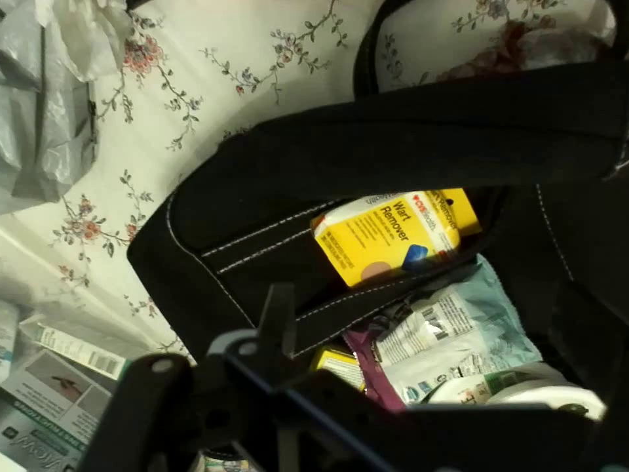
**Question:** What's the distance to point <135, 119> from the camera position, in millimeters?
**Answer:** Close to 448 millimeters.

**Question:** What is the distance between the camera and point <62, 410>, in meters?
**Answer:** It's 0.389 meters away.

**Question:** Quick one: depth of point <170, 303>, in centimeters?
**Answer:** It's 38.1 centimeters away.

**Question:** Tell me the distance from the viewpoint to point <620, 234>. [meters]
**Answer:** Somewhere near 0.367 meters.

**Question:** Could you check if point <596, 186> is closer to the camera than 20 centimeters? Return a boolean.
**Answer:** False

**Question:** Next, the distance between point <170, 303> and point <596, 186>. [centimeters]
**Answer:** Around 34.1 centimeters.

